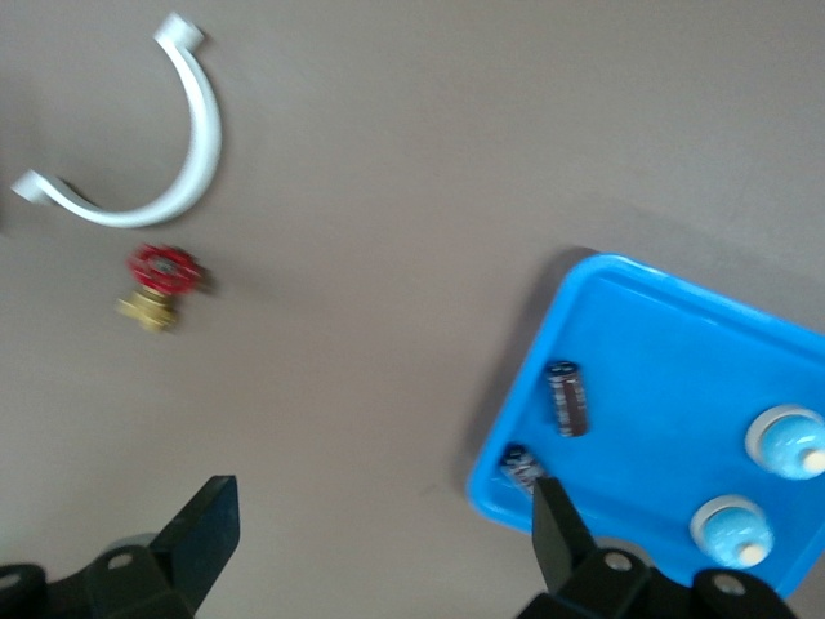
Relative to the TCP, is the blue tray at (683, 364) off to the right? yes
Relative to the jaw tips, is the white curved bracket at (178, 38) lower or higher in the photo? The white curved bracket at (178, 38) is higher in the photo.
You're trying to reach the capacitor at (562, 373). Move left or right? Right, I think.
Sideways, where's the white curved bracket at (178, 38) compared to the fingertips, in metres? Probably 0.169 metres to the left.
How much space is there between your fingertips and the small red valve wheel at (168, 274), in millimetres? 322 millimetres from the fingertips.
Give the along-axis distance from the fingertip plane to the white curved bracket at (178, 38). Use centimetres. Estimated 23.0 centimetres.
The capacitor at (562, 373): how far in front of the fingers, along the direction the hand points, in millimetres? 262 millimetres forward.
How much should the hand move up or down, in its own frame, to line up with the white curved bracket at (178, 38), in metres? Move the gripper 0.251 metres up.
